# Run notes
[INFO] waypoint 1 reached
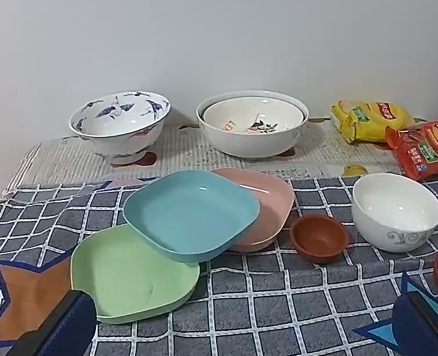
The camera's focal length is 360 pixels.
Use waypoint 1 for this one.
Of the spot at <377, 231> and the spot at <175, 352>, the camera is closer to the spot at <175, 352>.
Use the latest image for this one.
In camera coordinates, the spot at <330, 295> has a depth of 361 mm.
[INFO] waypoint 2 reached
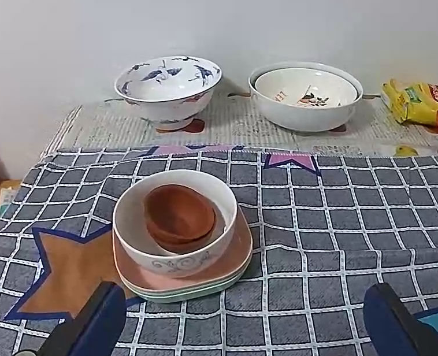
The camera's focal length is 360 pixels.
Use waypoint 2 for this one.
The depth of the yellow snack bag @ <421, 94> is 585 mm.
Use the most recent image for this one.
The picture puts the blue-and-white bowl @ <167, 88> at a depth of 651 mm.
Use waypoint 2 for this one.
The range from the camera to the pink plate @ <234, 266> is 332 mm.
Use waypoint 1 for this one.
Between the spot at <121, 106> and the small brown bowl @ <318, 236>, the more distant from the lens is the spot at <121, 106>.
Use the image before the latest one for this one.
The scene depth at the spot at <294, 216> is 475 mm.
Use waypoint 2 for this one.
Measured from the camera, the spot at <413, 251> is 355 mm away.
